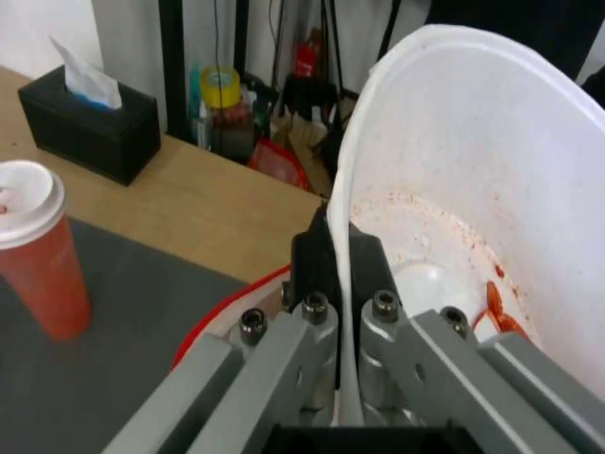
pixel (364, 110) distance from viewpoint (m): 0.132
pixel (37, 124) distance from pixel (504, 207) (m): 0.758
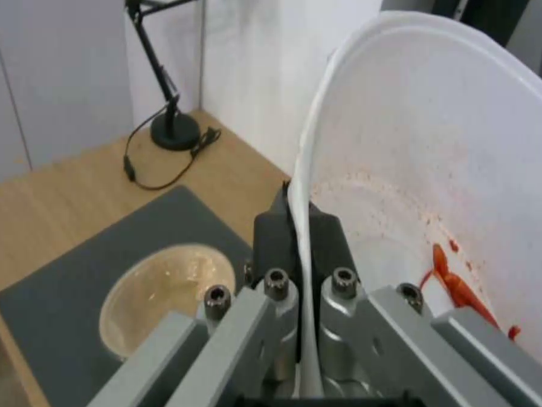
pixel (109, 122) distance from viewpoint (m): 1.221
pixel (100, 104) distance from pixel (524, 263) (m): 1.332
